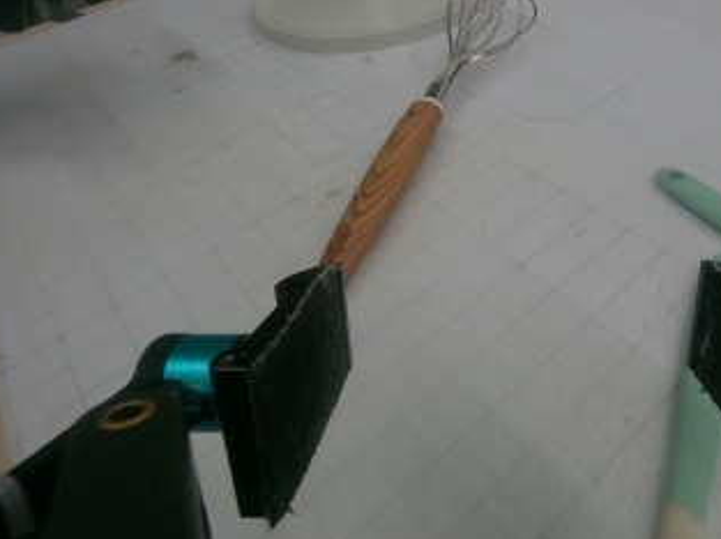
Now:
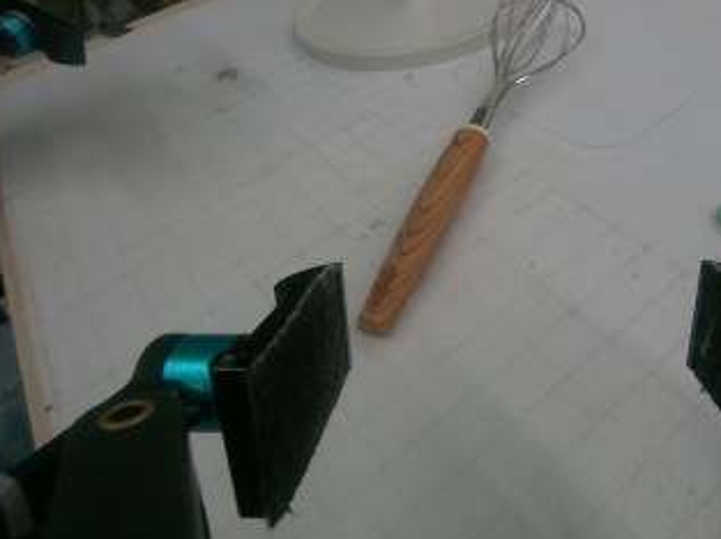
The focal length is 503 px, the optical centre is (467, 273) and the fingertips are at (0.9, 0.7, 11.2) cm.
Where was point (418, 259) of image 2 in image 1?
[371, 220]
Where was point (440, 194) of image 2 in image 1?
[394, 159]
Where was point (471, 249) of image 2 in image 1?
[424, 213]
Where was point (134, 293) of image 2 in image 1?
[86, 262]
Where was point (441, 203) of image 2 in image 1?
[394, 168]
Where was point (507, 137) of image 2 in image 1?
[461, 112]
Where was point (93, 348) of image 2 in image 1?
[40, 315]
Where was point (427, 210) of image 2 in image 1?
[381, 174]
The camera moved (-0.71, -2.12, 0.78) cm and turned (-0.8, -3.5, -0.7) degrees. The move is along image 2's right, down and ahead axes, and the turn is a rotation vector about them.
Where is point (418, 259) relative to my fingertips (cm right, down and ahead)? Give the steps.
In image 1: (371, 220)
Lens distortion: small
With the camera's turn undone = (371, 220) rotated by (0.8, 3.5, 0.7) degrees = (403, 212)
Shift in y = 212 - 259 = -47 px
Pixels from centre = 212 - 273 = -61 px
Depth = (focal length * move down - pixels from centre * move ahead) / shift = (503 * (-2.12) - (-61) * 0.78) / (-47) = (-1066.36 - (-47.58)) / (-47) = -1018.78 / (-47) = 21.7 cm
Right of the camera = (x - centre x) * depth / focal length = (418 - 467) * 21.7 / 503 = -2.1 cm
Down from the camera = (y - centre y) * depth / focal length = (259 - 273) * 21.7 / 503 = -0.6 cm
From the fingertips = (right, down, depth) - fingertips = (-2.1, -0.6, 21.7) - (0.9, 0.7, 11.2) = (-3.0, -1.3, 10.5) cm
Between the fingers? no
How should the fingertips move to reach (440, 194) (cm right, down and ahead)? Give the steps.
In image 1: (394, 159)
Lens distortion: small
With the camera's turn undone = (394, 159) rotated by (0.8, 3.5, 0.7) degrees = (426, 152)
Shift in y = 152 - 194 = -42 px
Pixels from centre = 152 - 273 = -121 px
Depth = (focal length * move down - pixels from centre * move ahead) / shift = (503 * (-2.12) - (-121) * 0.78) / (-42) = (-1066.36 - (-94.38)) / (-42) = -971.98 / (-42) = 23.1 cm
Right of the camera = (x - centre x) * depth / focal length = (440 - 467) * 23.1 / 503 = -1.2 cm
Down from the camera = (y - centre y) * depth / focal length = (194 - 273) * 23.1 / 503 = -3.6 cm
From the fingertips = (right, down, depth) - fingertips = (-1.2, -3.6, 23.1) - (0.9, 0.7, 11.2) = (-2.1, -4.3, 11.9) cm
Between the fingers? no
